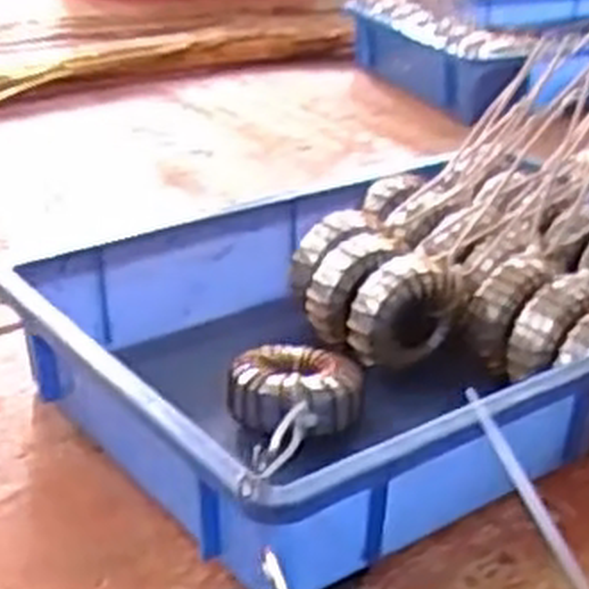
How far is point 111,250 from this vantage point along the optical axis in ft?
2.327

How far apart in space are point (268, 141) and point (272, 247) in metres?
0.378

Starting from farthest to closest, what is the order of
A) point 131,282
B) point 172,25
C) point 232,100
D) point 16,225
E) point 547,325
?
point 172,25 > point 232,100 > point 16,225 > point 131,282 > point 547,325

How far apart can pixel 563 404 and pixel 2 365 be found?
0.372 metres

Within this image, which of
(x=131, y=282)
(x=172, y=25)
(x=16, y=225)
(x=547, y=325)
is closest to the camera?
(x=547, y=325)

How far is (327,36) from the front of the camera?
1.381 meters

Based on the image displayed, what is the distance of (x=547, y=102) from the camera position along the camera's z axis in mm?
780

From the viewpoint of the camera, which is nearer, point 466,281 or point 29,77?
point 466,281

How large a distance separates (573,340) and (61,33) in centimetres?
103.7

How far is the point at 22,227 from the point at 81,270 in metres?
0.248

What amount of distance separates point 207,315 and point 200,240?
0.183 feet

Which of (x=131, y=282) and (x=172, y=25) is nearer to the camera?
(x=131, y=282)

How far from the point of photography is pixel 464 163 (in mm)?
790

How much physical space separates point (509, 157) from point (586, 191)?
5.8 cm

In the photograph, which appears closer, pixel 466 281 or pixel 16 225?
pixel 466 281

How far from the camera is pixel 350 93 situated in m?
1.271

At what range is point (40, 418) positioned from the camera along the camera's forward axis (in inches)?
26.67

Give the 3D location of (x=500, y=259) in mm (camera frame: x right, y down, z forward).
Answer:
(131, -22, 698)

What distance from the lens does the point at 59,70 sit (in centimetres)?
130.1

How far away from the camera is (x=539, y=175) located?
2.454 feet

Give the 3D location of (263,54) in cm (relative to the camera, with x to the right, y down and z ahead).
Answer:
(-3.6, -29.2, 137.5)

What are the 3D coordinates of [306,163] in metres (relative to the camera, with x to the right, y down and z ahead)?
(0.012, -0.127, 1.089)

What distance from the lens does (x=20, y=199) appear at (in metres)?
0.993
